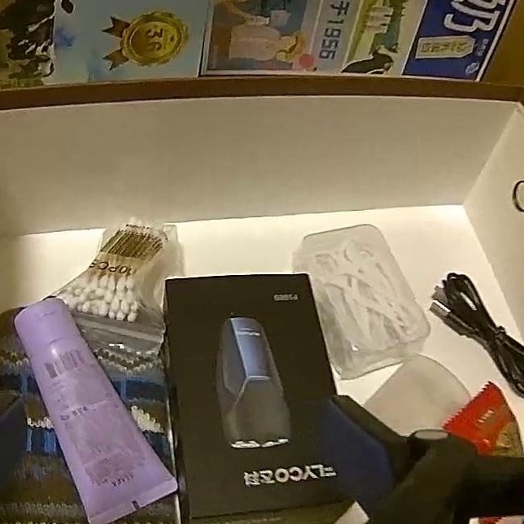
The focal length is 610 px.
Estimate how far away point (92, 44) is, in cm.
39.0
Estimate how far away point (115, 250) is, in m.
0.338
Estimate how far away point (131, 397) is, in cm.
29.8
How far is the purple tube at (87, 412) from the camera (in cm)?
29.4
